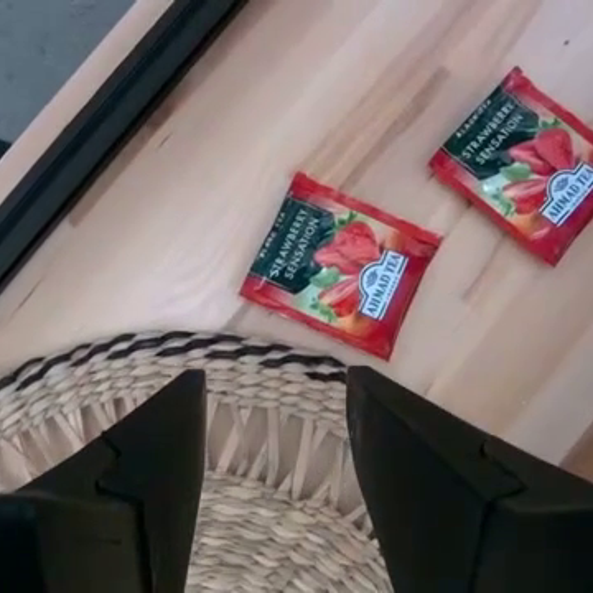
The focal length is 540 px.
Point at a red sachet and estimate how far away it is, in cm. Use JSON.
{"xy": [343, 257], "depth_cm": 24.7}
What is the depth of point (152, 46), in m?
0.247
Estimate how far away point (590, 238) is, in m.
0.247
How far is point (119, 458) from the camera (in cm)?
6.7
